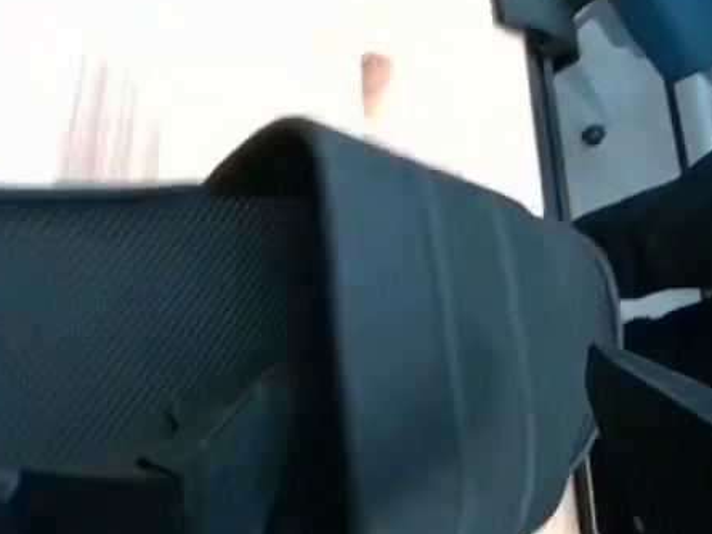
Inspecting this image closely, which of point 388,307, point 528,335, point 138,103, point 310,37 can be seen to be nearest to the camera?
point 388,307

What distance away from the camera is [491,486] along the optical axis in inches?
4.48

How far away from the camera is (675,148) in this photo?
73.41 inches

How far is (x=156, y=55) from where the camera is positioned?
16.3cm

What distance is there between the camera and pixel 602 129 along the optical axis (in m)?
1.640

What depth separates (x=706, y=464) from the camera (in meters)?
0.068

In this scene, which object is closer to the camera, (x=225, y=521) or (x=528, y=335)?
(x=225, y=521)

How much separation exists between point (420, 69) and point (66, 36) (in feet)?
0.411

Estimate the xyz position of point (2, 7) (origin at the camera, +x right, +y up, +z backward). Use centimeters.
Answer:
(-9.5, 7.0, -14.7)

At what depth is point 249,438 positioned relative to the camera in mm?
82

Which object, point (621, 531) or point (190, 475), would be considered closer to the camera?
point (190, 475)

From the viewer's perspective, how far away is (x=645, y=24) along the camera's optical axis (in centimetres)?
103.6

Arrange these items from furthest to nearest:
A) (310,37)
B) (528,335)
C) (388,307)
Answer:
1. (310,37)
2. (528,335)
3. (388,307)

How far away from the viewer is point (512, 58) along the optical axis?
9.50 inches

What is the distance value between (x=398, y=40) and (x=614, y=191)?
1648 mm

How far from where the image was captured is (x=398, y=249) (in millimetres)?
102

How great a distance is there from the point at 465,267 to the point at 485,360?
2.2 centimetres

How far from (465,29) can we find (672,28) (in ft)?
3.446

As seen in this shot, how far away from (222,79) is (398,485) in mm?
136

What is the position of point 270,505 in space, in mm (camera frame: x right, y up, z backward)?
(-15, -43, -93)

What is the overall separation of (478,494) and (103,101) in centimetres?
14.4

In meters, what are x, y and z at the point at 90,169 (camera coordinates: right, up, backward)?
(-0.072, 0.027, -0.146)

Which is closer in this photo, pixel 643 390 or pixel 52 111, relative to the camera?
pixel 643 390
